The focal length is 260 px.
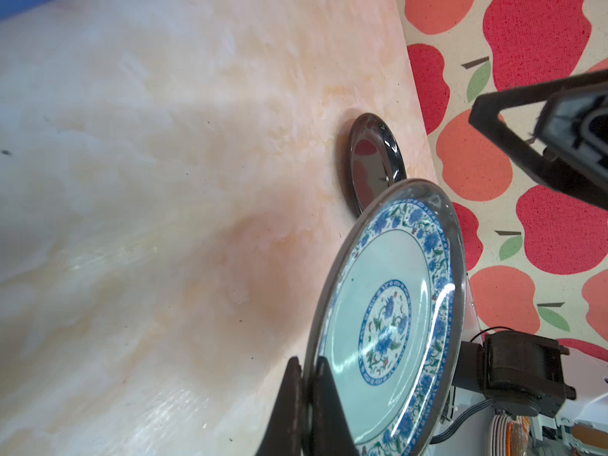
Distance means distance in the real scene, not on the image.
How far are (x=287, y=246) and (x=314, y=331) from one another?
0.133 m

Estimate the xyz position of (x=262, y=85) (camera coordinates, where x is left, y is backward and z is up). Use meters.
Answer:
(0.035, -0.215, 0.114)

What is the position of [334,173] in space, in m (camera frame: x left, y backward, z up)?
(-0.033, -0.276, 0.055)

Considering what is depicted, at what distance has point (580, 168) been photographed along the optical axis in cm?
10.2

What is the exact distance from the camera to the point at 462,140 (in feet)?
1.801

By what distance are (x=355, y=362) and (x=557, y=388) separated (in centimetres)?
33.2

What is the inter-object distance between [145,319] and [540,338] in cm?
43.4

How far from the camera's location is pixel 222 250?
173 mm

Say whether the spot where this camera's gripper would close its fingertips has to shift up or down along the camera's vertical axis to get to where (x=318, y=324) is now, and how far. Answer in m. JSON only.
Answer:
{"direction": "up", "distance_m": 0.020}

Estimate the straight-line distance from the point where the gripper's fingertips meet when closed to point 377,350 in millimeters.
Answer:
60

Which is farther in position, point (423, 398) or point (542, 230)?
point (542, 230)

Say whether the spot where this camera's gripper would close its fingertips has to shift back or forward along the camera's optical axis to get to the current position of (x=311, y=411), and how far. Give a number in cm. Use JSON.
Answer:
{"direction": "back", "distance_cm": 2.2}

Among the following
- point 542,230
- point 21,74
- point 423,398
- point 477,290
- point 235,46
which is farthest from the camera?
point 477,290

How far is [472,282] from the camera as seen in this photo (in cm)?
64.6

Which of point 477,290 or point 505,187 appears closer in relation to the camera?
point 505,187

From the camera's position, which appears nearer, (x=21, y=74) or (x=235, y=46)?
(x=21, y=74)

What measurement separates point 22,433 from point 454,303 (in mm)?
231

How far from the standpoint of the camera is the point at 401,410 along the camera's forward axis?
0.153 m

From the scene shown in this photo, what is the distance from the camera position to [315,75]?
0.887 feet

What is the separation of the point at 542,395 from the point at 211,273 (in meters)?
0.394

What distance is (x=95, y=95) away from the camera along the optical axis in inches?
5.19

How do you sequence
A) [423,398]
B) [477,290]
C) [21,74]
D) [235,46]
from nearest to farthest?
[21,74]
[423,398]
[235,46]
[477,290]

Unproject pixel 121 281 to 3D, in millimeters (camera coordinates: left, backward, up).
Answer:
(94, -132, -25)

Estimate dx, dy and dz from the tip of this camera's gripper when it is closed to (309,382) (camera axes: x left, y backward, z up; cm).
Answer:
(-0.2, 1.5, 0.4)

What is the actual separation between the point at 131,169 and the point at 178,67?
7.2cm

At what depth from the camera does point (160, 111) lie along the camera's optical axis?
154 millimetres

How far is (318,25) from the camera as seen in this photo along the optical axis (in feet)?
0.934
